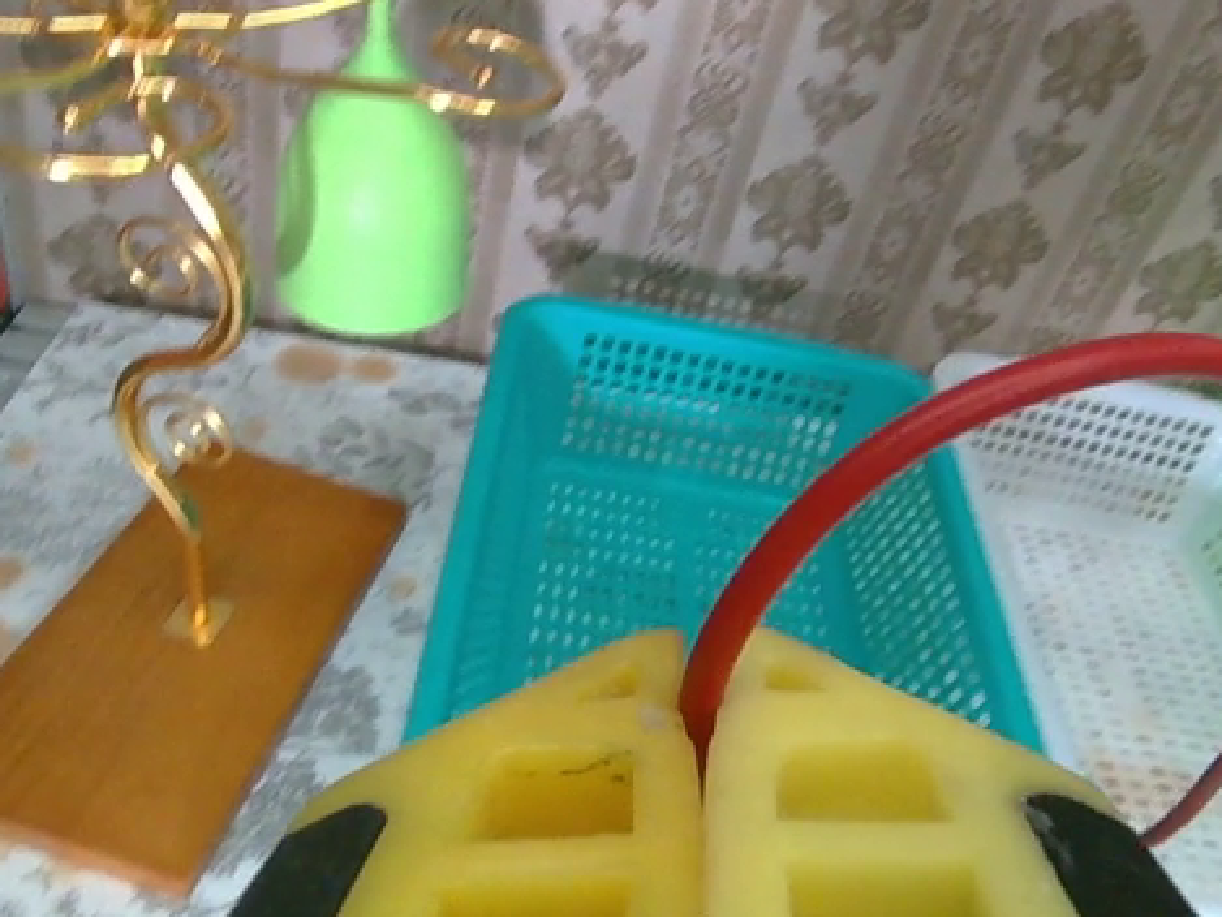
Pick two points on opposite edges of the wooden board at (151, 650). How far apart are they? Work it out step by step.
Real size ≈ 12.1 cm
Edges: (63, 599), (284, 728)
Apparent size = √((284 − 63)² + (728 − 599)²) = 256 px
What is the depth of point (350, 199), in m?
0.398
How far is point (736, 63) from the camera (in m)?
0.591
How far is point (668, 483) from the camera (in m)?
0.636
